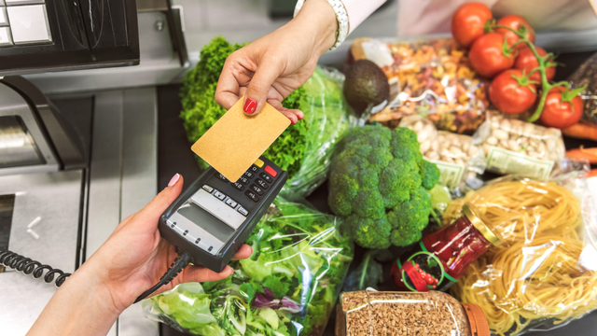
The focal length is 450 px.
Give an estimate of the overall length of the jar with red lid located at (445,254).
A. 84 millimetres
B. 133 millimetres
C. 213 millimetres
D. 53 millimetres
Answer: B
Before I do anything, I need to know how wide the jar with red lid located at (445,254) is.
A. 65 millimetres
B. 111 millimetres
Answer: A
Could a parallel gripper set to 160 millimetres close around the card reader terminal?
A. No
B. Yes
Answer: B
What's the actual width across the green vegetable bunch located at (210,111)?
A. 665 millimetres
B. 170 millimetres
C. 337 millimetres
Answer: B
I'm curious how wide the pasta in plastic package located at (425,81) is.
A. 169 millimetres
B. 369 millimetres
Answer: A
